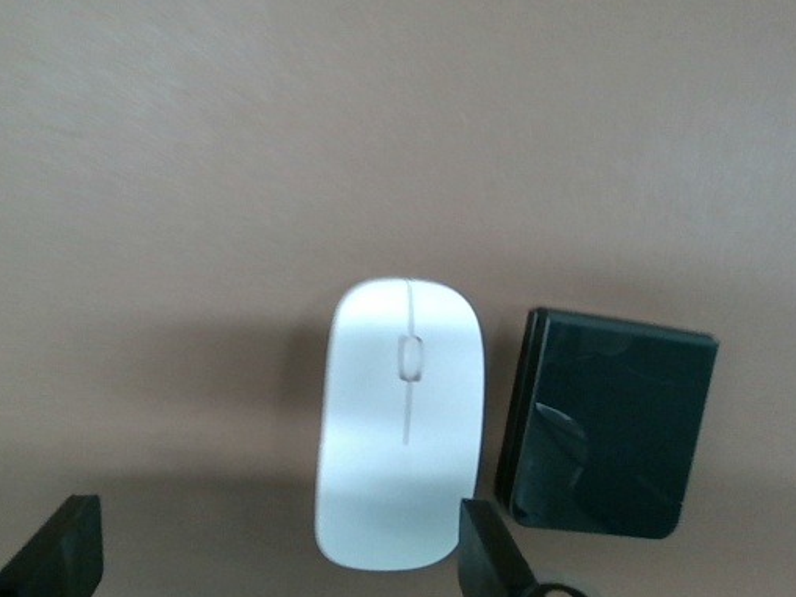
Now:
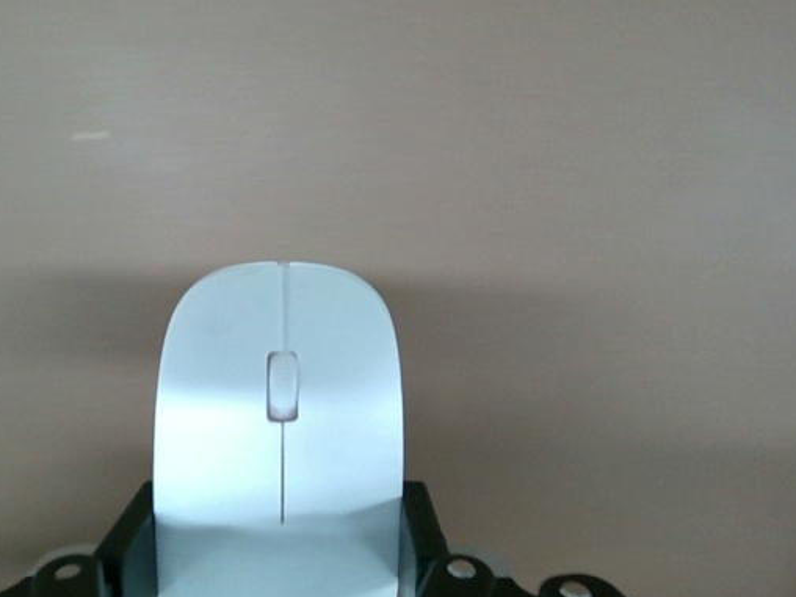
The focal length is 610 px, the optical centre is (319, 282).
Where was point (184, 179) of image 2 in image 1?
out of view
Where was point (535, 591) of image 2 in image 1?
on the gripper
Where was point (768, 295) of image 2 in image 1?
[404, 13]
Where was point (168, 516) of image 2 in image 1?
moved
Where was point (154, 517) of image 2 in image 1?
on the gripper
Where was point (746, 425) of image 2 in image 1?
[383, 159]
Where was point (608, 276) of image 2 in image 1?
out of view
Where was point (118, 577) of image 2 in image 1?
on the gripper
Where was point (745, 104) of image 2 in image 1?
out of view
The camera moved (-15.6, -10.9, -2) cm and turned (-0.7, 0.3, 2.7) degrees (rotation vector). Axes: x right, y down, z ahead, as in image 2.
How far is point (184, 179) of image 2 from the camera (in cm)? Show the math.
Match in image 1: out of view, so can't triangulate
Depth ≈ 21.3 cm
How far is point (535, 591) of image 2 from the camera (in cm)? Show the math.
Match in image 1: it moves with the camera, so can't triangulate
Depth ≈ 24.6 cm
